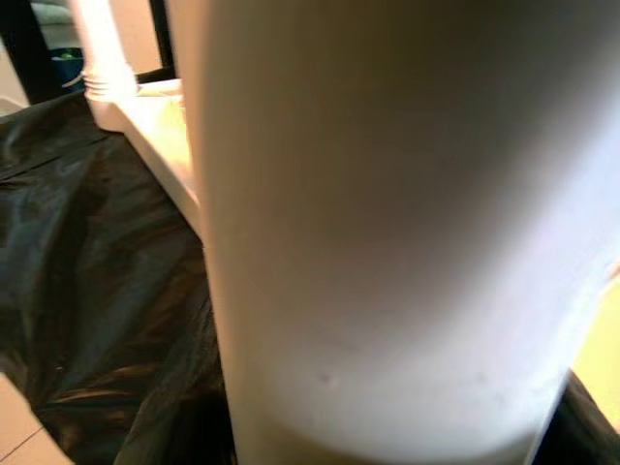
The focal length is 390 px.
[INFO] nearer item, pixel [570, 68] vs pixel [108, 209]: Pixel [570, 68].
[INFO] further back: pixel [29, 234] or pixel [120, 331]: Pixel [29, 234].
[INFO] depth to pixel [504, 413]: 5.6cm.
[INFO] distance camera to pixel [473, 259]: 4.7cm.
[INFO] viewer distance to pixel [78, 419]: 16.2cm.
